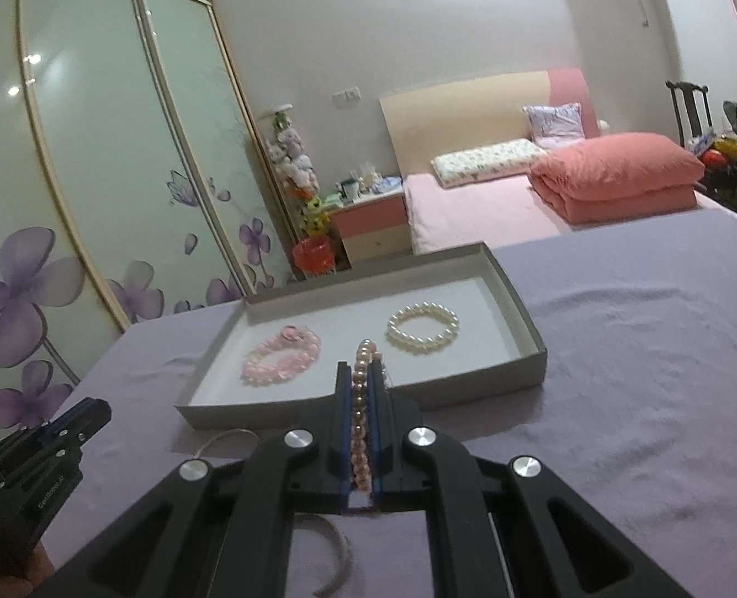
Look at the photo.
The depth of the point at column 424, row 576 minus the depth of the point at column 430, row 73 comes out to -1.67 m.
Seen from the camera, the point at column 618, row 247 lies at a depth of 0.34 m.
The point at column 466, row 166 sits 1.70 m from the camera.
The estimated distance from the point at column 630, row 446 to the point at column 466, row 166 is 1.79 m.
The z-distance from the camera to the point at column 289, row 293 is 0.44 m.
